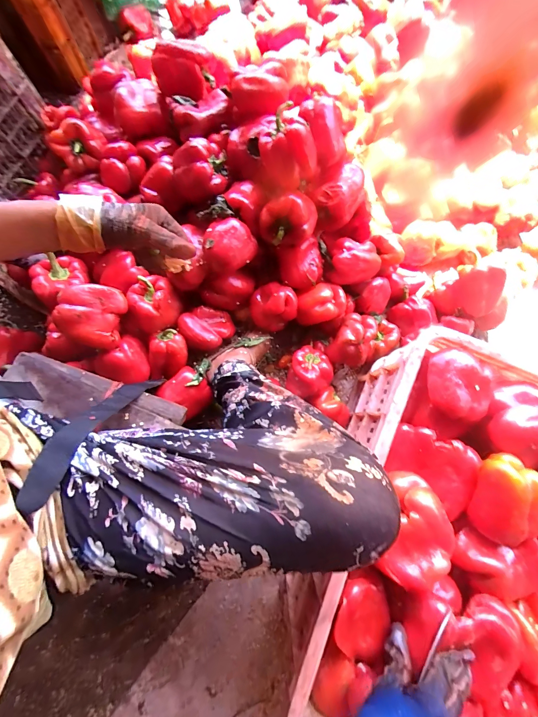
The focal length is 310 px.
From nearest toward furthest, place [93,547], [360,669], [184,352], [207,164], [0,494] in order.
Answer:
1. [0,494]
2. [93,547]
3. [360,669]
4. [207,164]
5. [184,352]

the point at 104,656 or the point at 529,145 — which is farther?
the point at 529,145

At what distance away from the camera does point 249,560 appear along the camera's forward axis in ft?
0.88

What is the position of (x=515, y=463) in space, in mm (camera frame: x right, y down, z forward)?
(307, 129, 394)

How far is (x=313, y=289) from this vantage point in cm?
59.6

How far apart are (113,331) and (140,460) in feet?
1.00

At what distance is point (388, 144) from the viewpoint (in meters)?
0.65

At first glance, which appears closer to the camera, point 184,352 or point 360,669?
point 360,669

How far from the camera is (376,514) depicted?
0.788 ft

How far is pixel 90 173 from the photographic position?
2.132ft

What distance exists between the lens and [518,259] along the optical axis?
0.67 metres

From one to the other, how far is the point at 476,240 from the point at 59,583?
0.91m

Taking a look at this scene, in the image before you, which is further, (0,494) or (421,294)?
(421,294)

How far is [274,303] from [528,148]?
2.628 ft

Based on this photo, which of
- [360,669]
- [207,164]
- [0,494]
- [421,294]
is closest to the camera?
[0,494]

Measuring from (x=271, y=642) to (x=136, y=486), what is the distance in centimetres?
52.2

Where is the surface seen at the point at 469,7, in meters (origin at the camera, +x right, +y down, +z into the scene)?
(0.522, -0.919, 0.777)

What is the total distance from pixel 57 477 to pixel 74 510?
1.48 inches

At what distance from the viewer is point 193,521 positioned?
0.28 m

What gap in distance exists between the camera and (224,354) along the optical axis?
611mm

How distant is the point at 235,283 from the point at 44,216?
0.32 m

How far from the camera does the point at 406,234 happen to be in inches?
25.50

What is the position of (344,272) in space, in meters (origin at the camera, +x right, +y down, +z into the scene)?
(0.143, -0.166, 0.588)
